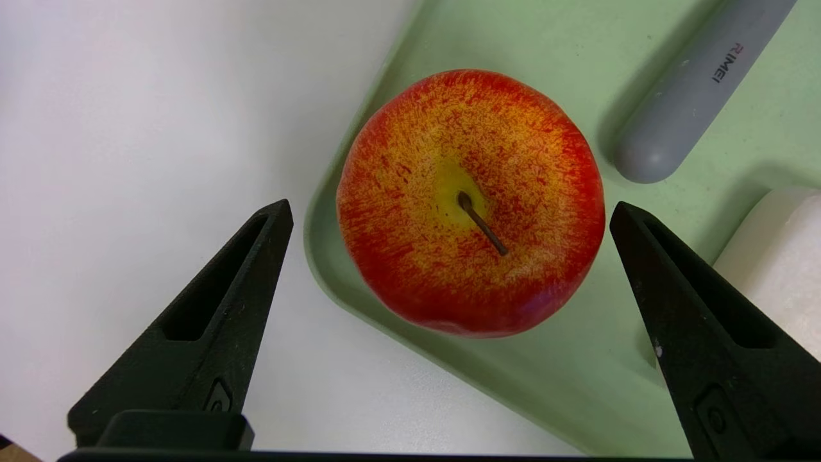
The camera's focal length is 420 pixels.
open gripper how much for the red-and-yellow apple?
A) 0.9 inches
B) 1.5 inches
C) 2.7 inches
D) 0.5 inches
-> C) 2.7 inches
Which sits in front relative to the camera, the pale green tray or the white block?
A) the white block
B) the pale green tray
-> A) the white block
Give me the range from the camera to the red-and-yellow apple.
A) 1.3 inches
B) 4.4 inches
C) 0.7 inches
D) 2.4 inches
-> B) 4.4 inches
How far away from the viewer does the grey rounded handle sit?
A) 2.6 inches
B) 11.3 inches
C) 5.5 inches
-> C) 5.5 inches
